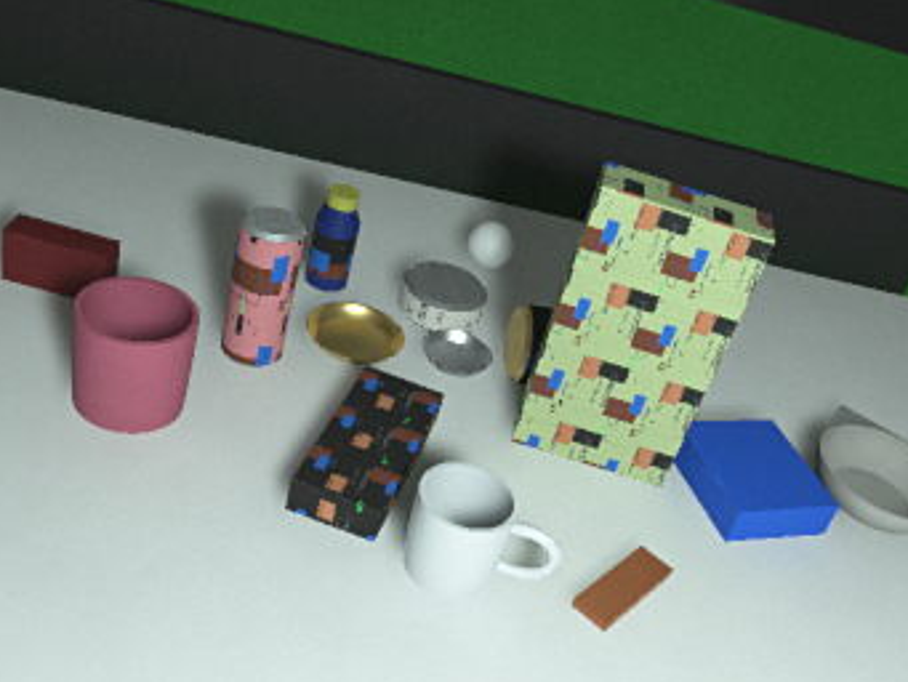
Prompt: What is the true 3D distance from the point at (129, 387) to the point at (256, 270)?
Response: Roughly 14 cm

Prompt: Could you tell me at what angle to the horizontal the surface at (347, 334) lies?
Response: Roughly 0°

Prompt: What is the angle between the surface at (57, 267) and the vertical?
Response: Roughly 0°

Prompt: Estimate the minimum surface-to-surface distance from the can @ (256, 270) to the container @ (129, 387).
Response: Roughly 5 cm

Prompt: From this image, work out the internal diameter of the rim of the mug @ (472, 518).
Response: Roughly 7 cm

